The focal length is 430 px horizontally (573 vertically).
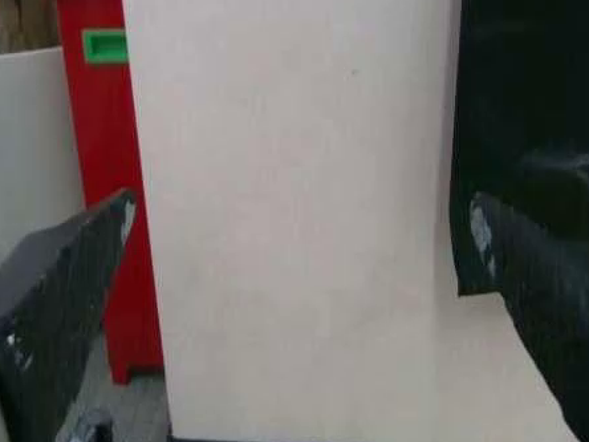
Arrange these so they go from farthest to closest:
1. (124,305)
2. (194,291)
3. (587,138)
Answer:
(124,305) → (194,291) → (587,138)

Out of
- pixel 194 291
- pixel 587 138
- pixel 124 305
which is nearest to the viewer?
pixel 587 138

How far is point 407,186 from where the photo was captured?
0.550 metres

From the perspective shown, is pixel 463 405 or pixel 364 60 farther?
pixel 463 405

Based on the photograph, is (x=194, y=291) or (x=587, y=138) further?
(x=194, y=291)

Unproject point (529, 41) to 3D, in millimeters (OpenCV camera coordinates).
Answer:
(238, -137, 443)

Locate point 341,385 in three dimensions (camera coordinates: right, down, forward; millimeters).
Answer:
(70, 184, 652)

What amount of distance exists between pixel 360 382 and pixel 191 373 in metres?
0.257

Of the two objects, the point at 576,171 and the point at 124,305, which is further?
the point at 124,305

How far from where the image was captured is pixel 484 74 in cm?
45.5

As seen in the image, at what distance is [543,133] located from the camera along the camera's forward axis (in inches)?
18.42

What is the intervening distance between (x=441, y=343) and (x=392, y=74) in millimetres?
297

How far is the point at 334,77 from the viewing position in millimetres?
510

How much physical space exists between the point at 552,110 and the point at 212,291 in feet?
1.464

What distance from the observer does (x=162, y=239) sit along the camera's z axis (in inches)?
23.17

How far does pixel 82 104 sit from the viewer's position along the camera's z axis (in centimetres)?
67.5

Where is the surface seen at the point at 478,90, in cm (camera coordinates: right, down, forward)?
(19.4, -10.3, 46.1)

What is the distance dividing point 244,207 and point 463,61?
29.1 cm

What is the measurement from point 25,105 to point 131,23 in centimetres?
36.0

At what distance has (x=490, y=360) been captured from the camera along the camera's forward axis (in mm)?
627

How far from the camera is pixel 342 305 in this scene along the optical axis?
60.9cm

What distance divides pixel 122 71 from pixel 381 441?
1.953ft

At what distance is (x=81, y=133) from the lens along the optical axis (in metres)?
0.688
